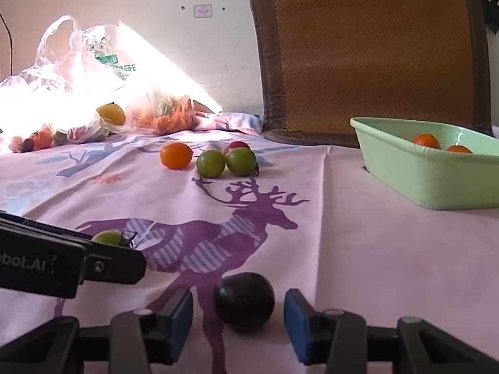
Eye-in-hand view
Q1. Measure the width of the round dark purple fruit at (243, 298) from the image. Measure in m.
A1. It measures about 0.027 m.

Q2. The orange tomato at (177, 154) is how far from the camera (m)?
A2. Somewhere near 0.365 m.

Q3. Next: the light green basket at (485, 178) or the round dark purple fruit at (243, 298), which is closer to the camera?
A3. The round dark purple fruit is closer.

